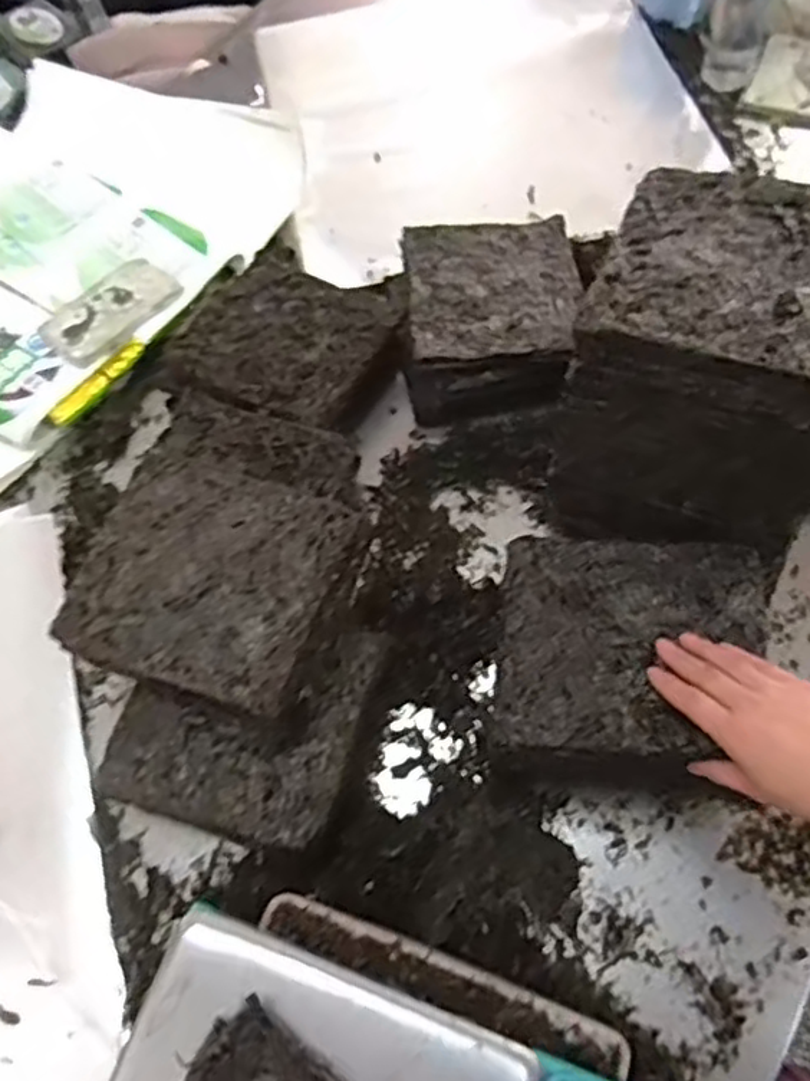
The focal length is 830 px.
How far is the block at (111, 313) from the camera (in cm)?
93.4
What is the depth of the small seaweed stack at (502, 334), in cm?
89.8
